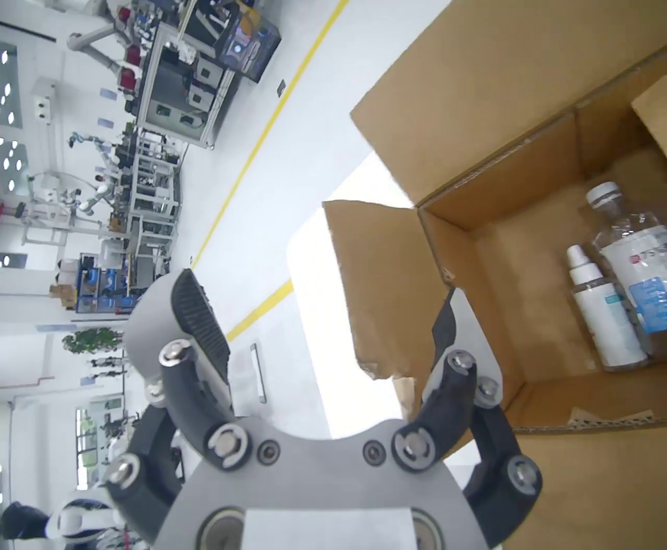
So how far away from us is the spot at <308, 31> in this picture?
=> 185.0 centimeters.
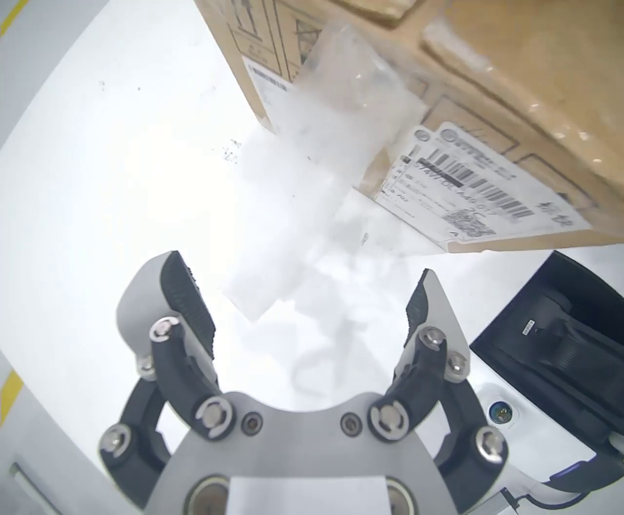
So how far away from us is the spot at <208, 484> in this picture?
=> 5.4 centimeters.
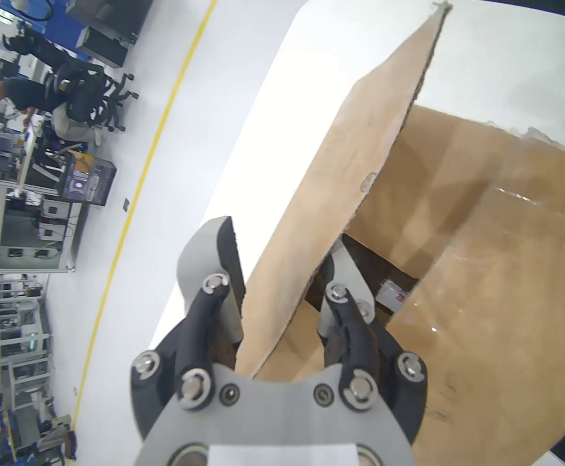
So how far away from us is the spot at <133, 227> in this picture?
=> 204.7 centimeters.
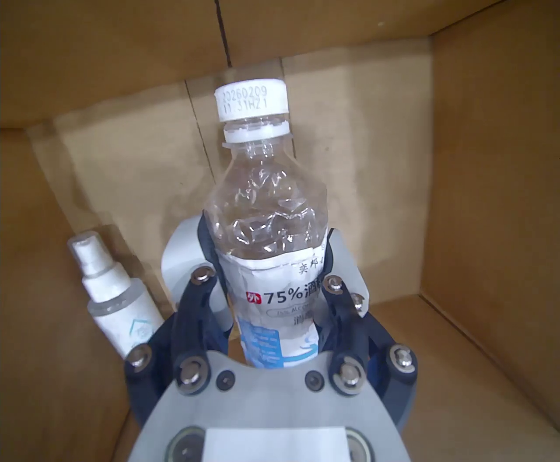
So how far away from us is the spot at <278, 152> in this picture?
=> 9.2 centimeters.
